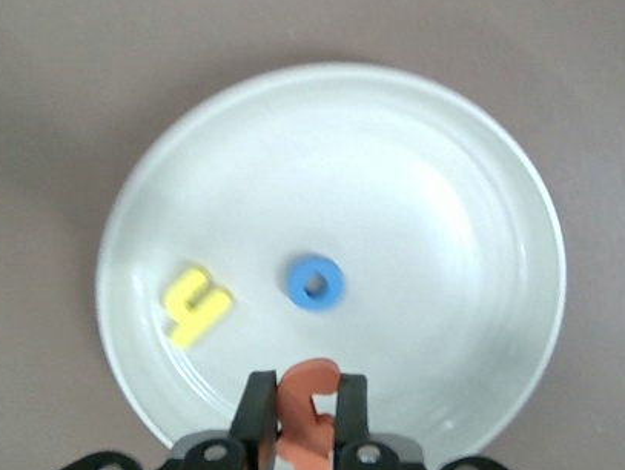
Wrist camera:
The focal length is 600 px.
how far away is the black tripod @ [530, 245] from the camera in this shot This image doesn't seem to have a black tripod in it.
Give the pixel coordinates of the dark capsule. I'd need a view that shows the dark capsule, and this one doesn't.
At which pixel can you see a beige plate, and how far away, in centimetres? [469, 194], 25.9 cm
